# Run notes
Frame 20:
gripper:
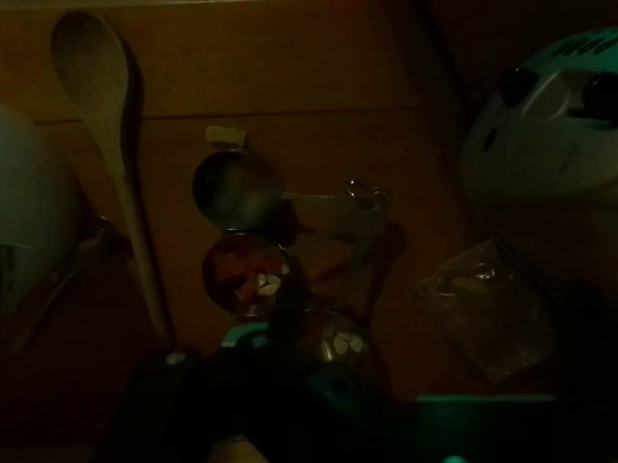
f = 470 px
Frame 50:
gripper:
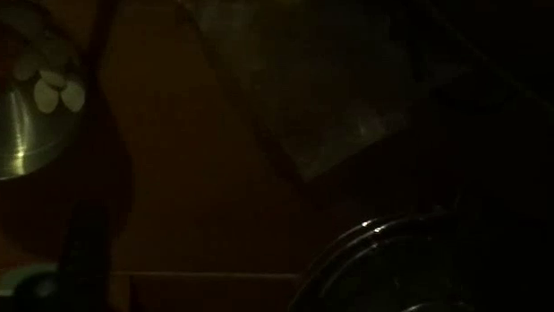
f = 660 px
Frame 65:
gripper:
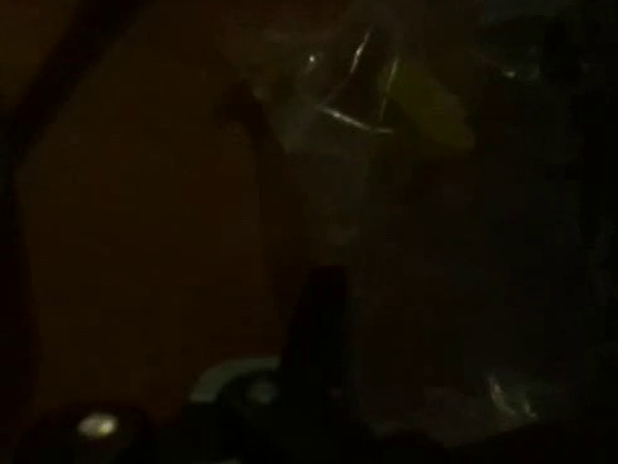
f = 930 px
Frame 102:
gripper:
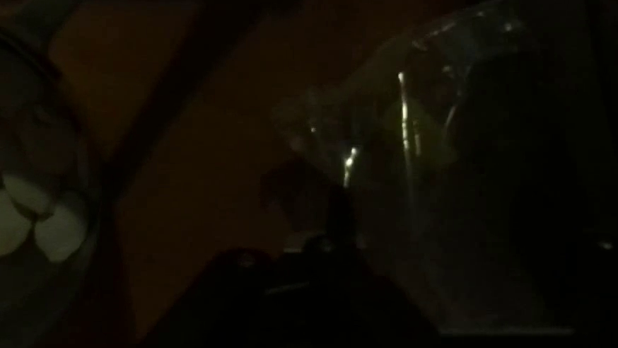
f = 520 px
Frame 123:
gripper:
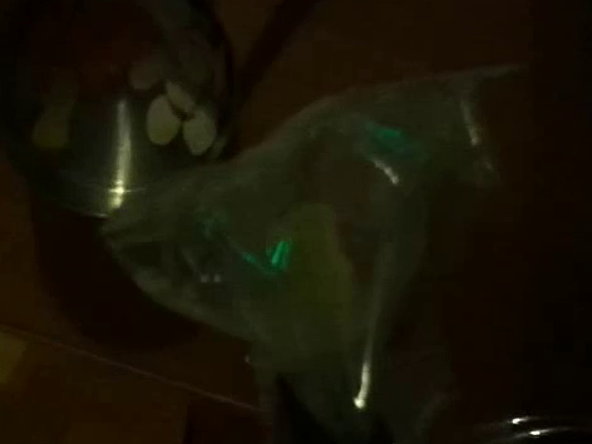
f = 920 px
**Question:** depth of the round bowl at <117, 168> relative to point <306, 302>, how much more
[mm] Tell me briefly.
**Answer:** The gap is 192 mm.

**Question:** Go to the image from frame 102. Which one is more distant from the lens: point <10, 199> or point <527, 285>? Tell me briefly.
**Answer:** My answer is point <527, 285>.

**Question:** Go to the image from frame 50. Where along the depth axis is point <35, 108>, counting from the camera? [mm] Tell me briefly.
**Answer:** It's 322 mm away.

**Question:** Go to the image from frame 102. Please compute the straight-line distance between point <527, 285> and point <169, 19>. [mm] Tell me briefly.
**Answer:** Around 152 mm, point to point.

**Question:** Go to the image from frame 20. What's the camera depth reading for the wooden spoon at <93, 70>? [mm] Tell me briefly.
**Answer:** Approximately 364 mm.

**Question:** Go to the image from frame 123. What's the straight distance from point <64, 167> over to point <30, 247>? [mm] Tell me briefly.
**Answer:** Looks like 47 mm.

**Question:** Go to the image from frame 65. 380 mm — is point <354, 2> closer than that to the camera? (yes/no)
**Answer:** Yes

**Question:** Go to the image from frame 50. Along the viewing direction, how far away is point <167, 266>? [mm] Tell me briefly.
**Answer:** That's 376 mm.

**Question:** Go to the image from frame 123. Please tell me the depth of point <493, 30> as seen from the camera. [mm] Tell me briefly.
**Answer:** Its depth is about 340 mm.

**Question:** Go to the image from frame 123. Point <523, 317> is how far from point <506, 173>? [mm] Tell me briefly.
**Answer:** 59 mm or so.

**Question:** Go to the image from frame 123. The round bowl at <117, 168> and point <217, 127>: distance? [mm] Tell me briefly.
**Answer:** I get 41 mm.

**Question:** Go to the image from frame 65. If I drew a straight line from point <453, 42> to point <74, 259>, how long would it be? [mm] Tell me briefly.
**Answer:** 108 mm or so.

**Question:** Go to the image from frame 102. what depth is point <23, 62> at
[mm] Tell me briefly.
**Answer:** 138 mm, roughly.

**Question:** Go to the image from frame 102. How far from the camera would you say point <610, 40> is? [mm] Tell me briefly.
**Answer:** Around 132 mm.

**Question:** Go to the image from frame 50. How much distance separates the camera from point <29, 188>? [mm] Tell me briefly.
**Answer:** It's about 346 mm away.

